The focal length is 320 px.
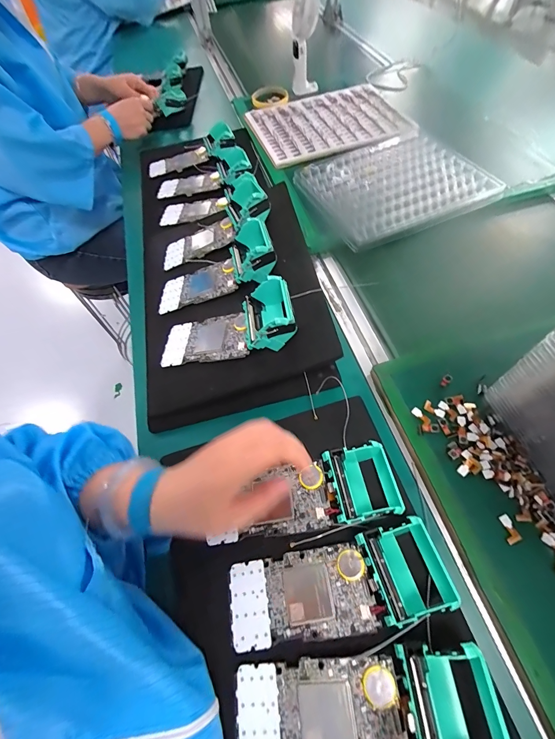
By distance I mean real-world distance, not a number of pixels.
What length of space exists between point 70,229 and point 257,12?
2.142 meters

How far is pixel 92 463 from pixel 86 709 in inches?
6.87

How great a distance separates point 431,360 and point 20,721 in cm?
44.8

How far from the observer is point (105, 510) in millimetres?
270

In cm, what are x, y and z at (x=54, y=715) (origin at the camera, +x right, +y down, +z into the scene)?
(-13.0, 20.2, 18.7)

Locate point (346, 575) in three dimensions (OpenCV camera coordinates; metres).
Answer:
(0.063, 0.188, 0.293)

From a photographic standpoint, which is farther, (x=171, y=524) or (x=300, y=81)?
(x=300, y=81)

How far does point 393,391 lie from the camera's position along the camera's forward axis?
384mm

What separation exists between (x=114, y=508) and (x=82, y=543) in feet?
0.108

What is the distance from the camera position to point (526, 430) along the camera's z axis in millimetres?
329

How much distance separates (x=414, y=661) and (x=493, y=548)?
12.3cm

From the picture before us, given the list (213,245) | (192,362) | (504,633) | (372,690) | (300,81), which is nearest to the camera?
(372,690)

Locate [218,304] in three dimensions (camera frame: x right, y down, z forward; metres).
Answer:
(-0.081, -0.088, 0.435)

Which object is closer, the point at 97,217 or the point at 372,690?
the point at 372,690

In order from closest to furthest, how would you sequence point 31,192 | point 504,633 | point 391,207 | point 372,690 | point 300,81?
point 372,690
point 504,633
point 391,207
point 31,192
point 300,81

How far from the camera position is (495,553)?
297 mm

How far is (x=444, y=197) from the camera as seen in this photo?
54.7 centimetres

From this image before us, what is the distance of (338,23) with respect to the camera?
122.0 centimetres

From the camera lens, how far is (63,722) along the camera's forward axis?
0.189m

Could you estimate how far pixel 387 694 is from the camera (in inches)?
9.71

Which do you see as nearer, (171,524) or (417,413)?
(171,524)

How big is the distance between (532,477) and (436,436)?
0.091 m

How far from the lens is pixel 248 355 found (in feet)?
1.241
